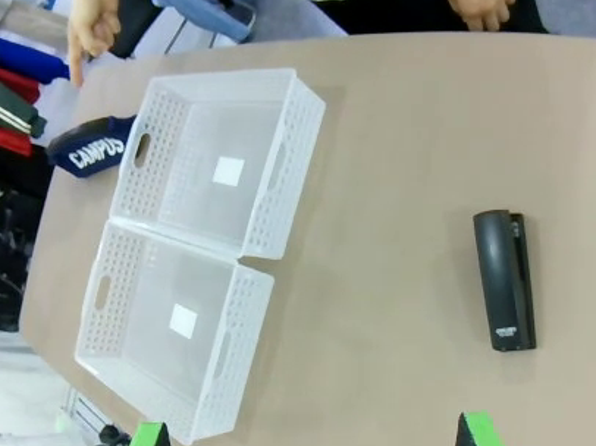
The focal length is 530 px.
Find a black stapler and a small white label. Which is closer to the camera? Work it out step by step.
Black stapler: pixel (499, 228), depth ≈ 40.6 cm
Small white label: pixel (228, 169), depth ≈ 69.0 cm
Comparison: 40.6 < 69.0
Closer: black stapler
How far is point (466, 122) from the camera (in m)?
0.49
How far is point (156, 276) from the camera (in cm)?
74.9
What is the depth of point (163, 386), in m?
0.70
